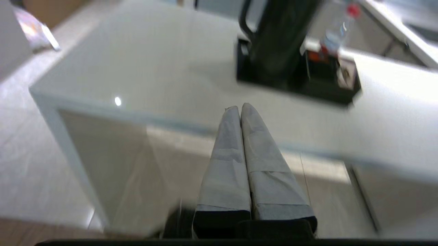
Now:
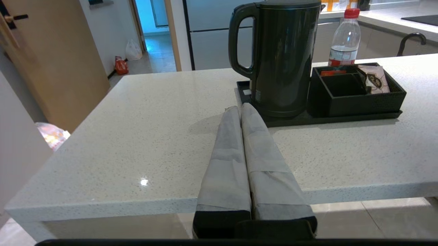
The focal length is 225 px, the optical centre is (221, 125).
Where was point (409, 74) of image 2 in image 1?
[376, 77]
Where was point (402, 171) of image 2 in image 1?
[332, 145]
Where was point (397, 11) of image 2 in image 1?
[404, 11]
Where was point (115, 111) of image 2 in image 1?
[123, 31]
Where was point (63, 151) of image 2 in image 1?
[74, 55]
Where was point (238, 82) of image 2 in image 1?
[238, 39]
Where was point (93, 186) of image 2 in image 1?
[103, 93]
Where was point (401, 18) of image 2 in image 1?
[403, 21]
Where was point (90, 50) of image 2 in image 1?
out of view
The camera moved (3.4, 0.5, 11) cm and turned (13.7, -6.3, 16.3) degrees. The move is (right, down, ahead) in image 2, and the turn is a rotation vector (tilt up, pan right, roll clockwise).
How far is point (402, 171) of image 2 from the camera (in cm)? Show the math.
In image 1: (332, 145)
Lens distortion: small
Without the rotation = (332, 145) rotated by (-13.7, 6.3, -16.3) degrees = (378, 164)
Disparity in x = 378 - 402 = -24 px
Pixels from centre = 378 - 221 = 157 px
Depth = (focal length * move right - pixels from centre * move ahead) / disparity = (225 * 3.4 - 157 * 11) / (-24) = (765 - 1727) / (-24) = -962 / (-24) = 40.1 cm
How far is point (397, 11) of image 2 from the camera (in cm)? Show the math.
In image 1: (404, 11)
Lens distortion: small
Without the rotation = (404, 11) rotated by (-13.7, 6.3, -16.3) degrees = (392, 18)
Disparity in y = 18 - 11 = 7 px, too small to triangulate
Depth by eye ~ 176.9 cm
